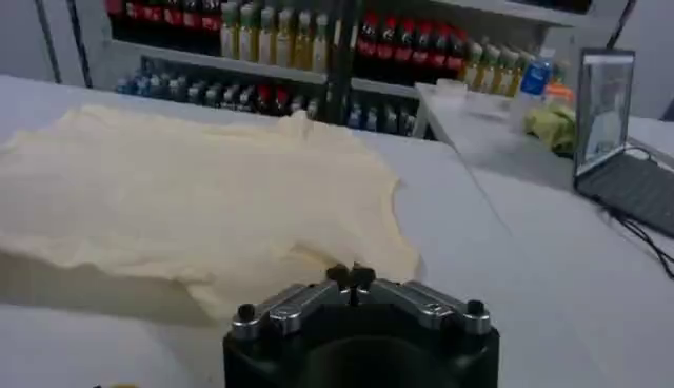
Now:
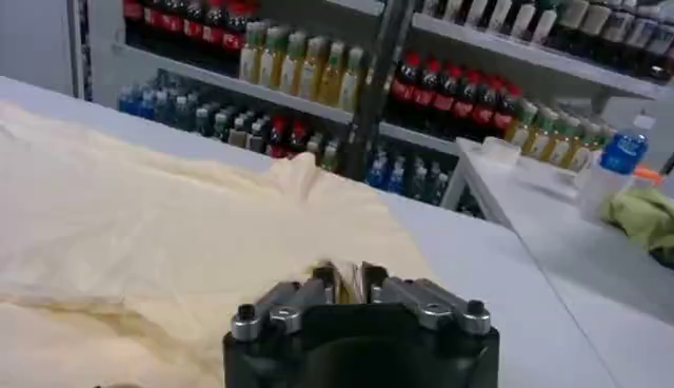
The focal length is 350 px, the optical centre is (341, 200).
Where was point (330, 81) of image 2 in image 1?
[302, 48]
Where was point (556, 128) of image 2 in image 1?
[501, 63]
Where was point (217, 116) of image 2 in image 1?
[207, 93]
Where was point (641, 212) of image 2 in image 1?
[547, 121]
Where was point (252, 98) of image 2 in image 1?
[235, 73]
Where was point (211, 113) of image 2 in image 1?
[201, 91]
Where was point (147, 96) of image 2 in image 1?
[142, 84]
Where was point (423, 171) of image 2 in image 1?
[393, 116]
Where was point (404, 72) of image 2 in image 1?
[366, 31]
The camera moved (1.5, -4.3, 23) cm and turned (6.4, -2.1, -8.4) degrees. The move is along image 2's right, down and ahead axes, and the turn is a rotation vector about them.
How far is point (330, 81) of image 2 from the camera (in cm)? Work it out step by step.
In image 1: (302, 48)
Lens distortion: small
Corrected for the turn = (302, 48) rotated by (-6.4, 2.1, 8.4) degrees = (335, 90)
Parallax in y = 90 − 81 = 9 px, too small to triangulate
Estimated depth ≈ 120.0 cm
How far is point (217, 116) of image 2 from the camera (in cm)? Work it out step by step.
In image 1: (207, 93)
Lens distortion: small
Corrected for the turn = (207, 93) rotated by (-6.4, 2.1, 8.4) degrees = (239, 119)
Parallax in x = 239 − 217 = 22 px
Pixels from centre = 239 − 341 = -102 px
Depth = (focal length × move right − pixels from centre × move ahead) / parallax = (350 × 1.5 − (-102) × 23) / 22 = (525 − (-2346)) / 22 = 2871 / 22 = 130.5 cm
